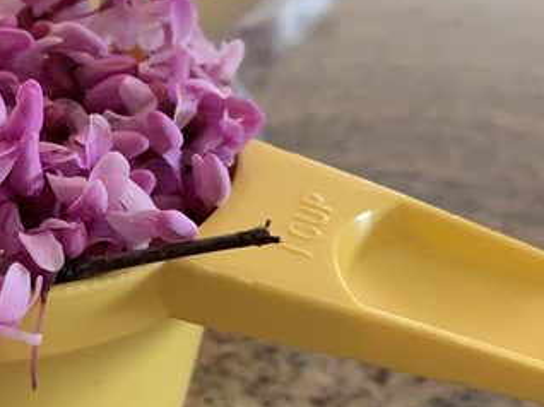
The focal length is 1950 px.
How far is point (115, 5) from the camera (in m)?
0.334
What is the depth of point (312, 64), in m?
0.520
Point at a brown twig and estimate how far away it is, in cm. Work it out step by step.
Location: (165, 253)
Edge pixels: (53, 277), (274, 233)
Span in pixels = √((274 - 53)² + (277 - 233)²) = 225 px
Actual span ≈ 3.5 cm
Distance from the camera = focal length × actual span / span in pixels = 1950 × 3.5 / 225 = 30.3 cm
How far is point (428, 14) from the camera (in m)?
0.551
